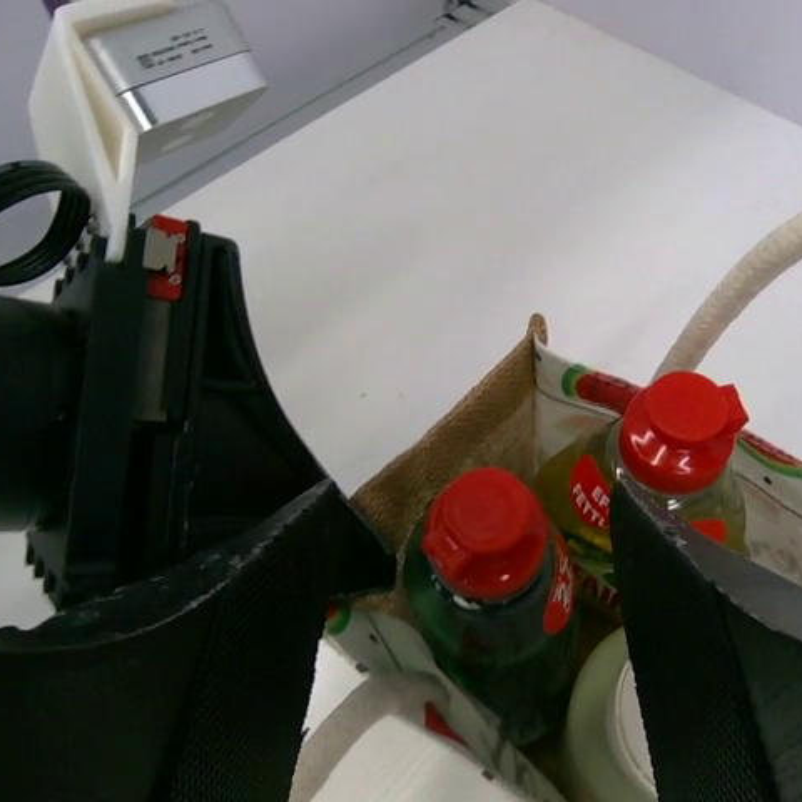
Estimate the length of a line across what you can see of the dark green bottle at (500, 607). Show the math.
Physical size ~ 4.5 cm
Endpoints: (427, 644), (572, 571)
Size in the image = sqrt((572 - 427)**2 + (644 - 571)**2) = 162 px
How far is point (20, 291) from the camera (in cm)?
46.9
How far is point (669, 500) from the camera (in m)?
0.172
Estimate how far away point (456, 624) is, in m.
0.167
